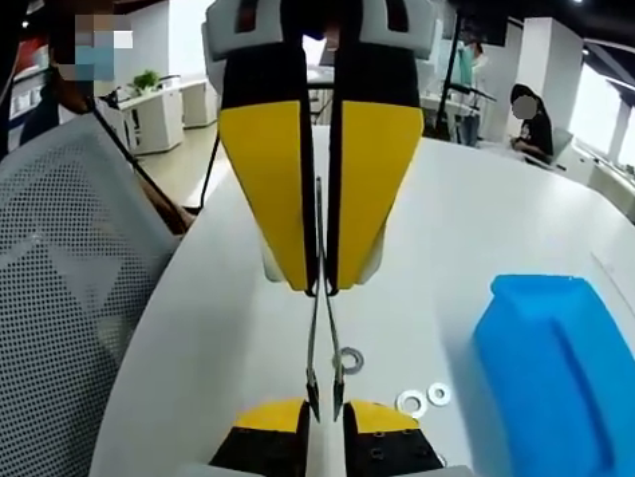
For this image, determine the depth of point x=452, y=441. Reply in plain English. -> Seen from the camera, point x=452, y=441 lies at a depth of 0.116 meters.
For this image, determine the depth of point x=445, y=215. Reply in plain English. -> Seen from the camera, point x=445, y=215 lies at a depth of 0.327 meters.
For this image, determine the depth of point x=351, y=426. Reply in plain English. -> Seen from the camera, point x=351, y=426 lies at a depth of 0.077 meters.
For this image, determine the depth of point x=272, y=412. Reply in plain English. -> Seen from the camera, point x=272, y=412 lies at a depth of 0.084 meters.
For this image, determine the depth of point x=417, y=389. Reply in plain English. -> Seen from the camera, point x=417, y=389 lies at a depth of 0.147 meters.
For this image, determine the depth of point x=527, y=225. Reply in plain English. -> Seen from the camera, point x=527, y=225 lies at a depth of 0.331 meters.
